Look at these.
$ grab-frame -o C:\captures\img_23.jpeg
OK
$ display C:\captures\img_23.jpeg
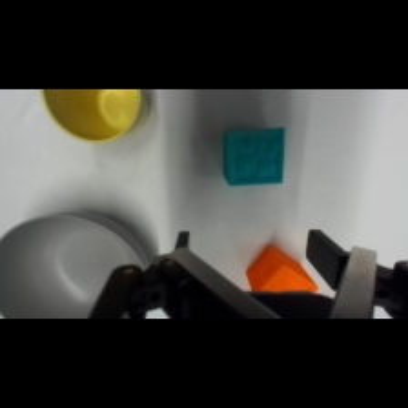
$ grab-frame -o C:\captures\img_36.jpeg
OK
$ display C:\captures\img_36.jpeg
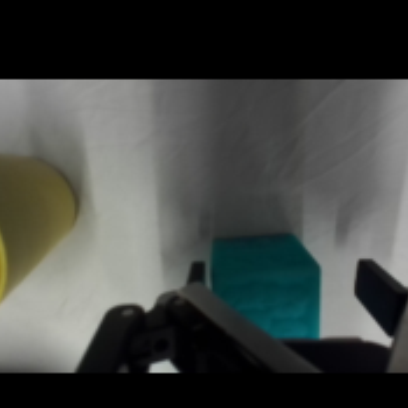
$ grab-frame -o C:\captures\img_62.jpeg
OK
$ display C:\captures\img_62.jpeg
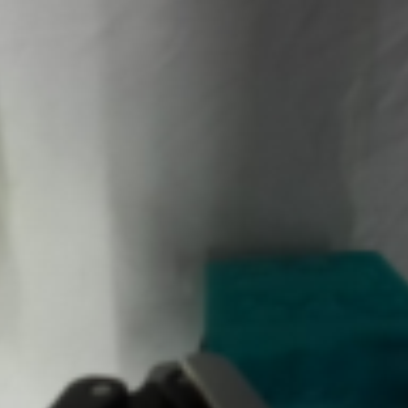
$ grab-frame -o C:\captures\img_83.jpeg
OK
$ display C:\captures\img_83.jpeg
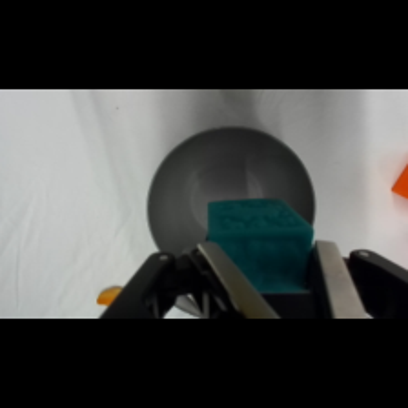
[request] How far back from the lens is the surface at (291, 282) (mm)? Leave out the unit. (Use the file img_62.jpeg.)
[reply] 140
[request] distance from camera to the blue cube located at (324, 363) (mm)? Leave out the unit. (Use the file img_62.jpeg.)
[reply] 113
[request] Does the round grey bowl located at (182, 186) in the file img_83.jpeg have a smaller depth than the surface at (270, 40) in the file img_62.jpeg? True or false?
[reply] False.
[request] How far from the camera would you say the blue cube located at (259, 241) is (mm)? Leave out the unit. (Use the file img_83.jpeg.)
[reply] 117
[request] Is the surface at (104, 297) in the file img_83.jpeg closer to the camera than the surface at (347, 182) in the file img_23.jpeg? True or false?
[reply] False.
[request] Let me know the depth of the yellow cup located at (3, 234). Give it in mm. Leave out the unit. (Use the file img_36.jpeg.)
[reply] 109
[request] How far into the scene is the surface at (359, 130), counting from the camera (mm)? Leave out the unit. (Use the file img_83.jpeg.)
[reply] 263
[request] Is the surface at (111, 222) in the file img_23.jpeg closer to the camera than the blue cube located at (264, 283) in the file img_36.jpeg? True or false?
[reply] False.
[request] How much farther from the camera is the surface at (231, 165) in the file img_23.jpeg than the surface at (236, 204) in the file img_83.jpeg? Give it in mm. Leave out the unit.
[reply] 67
